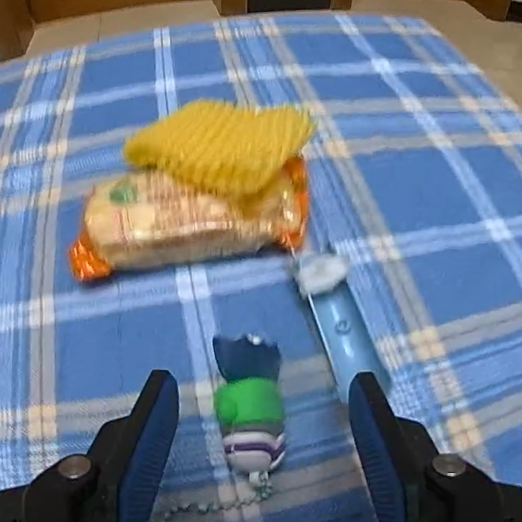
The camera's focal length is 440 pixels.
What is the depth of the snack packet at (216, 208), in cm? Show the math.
Real span ≈ 9.7 cm
Edges: (79, 230), (307, 195)
Span in pixels = √((307 - 79)² + (230 - 195)²) = 231 px
Depth = focal length × real span / span in pixels = 440 × 9.7 / 231 = 18.5 cm
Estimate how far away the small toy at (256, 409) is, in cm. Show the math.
Real span ≈ 2.1 cm
Edges: (215, 411), (283, 408)
Span in pixels = √((283 - 215)² + (411 - 408)²) = 68 px
Depth = focal length × real span / span in pixels = 440 × 2.1 / 68 = 13.6 cm
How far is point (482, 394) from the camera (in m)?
0.152
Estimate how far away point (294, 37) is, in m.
0.305
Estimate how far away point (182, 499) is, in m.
0.129
